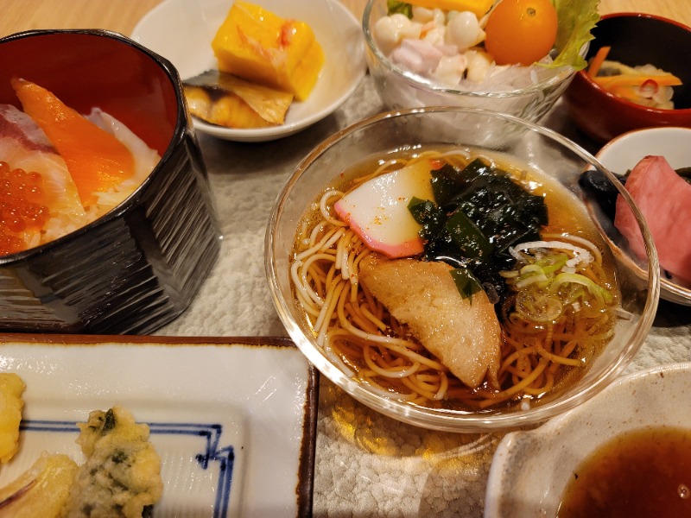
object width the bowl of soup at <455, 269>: 6 inches.
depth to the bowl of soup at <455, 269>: 9 inches.
